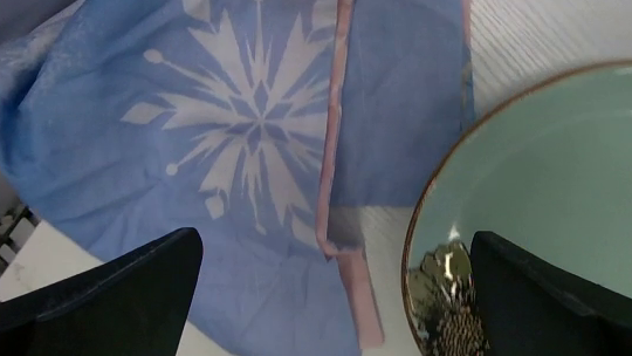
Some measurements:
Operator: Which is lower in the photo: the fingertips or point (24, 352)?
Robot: point (24, 352)
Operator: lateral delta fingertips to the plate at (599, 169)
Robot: 12.3 cm right
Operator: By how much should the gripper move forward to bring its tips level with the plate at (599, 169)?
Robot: 6.4 cm
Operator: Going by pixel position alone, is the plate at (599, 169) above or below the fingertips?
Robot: above
